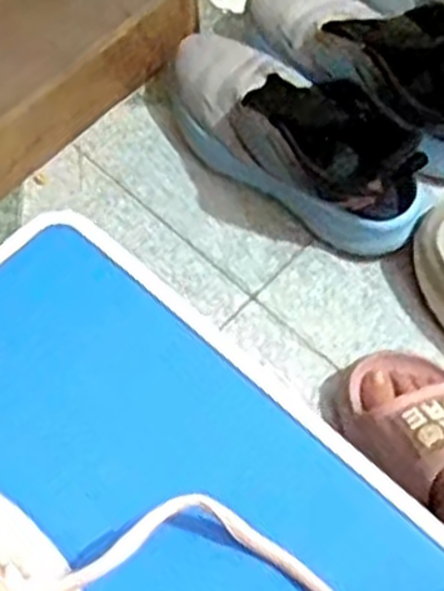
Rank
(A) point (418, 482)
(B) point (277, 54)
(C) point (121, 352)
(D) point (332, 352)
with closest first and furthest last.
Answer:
(C) point (121, 352) < (A) point (418, 482) < (D) point (332, 352) < (B) point (277, 54)

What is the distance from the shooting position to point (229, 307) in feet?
2.68

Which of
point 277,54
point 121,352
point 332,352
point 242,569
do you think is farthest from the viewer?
point 277,54

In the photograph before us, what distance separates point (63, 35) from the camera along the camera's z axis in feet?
2.71

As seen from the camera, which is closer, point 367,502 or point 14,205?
point 367,502

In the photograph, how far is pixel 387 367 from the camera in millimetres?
757

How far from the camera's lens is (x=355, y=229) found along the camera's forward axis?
2.682ft

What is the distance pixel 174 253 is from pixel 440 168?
0.27 metres

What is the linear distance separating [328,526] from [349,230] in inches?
21.35

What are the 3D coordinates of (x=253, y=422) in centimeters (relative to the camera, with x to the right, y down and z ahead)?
(1.1, 4.5, 31.8)

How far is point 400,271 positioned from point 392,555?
54.6cm

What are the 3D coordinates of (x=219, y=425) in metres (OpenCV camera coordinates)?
(-0.001, 0.046, 0.319)

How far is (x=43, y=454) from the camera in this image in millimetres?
311

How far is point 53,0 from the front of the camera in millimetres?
826

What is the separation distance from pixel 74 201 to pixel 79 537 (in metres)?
0.59

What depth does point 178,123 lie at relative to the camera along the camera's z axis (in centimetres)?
88.6

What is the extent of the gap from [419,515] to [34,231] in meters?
0.17

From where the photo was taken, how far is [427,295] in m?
0.80

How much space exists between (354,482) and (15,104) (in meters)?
0.59

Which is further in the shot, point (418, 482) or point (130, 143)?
point (130, 143)

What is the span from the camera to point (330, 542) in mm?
299

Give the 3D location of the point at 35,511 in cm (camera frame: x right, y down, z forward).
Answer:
(-6.2, 7.2, 30.0)

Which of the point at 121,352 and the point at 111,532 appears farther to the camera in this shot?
the point at 121,352
